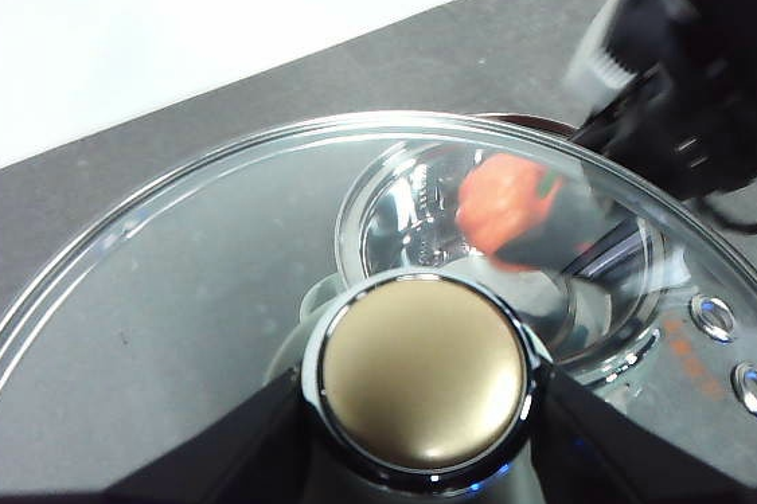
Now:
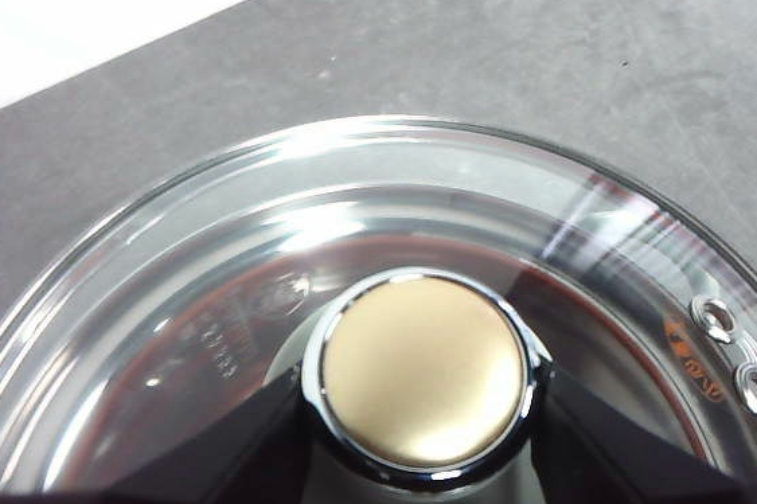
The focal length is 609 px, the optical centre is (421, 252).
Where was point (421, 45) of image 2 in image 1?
[550, 46]
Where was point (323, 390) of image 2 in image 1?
moved
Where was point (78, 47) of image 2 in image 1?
[333, 30]
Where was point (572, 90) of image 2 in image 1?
hidden
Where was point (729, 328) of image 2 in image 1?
moved
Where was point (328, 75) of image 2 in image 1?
[485, 62]
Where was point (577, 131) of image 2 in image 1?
hidden
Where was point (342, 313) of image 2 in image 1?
moved
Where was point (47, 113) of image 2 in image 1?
[312, 69]
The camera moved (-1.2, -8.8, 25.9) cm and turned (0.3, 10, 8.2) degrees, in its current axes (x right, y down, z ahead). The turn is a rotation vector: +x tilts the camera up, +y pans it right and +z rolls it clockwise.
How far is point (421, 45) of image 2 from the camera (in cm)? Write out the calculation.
Same point in image 1: (550, 46)
Lens distortion: small
Without the rotation = (550, 46) rotated by (-0.3, -10, -8.2) degrees = (412, 45)
Parallax in x = 412 − 421 = -9 px, too small to triangulate
Depth by eye ≈ 53.2 cm
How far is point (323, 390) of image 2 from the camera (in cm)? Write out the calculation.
Same point in image 1: it moved, so can't triangulate
Depth by eye ≈ 10.5 cm
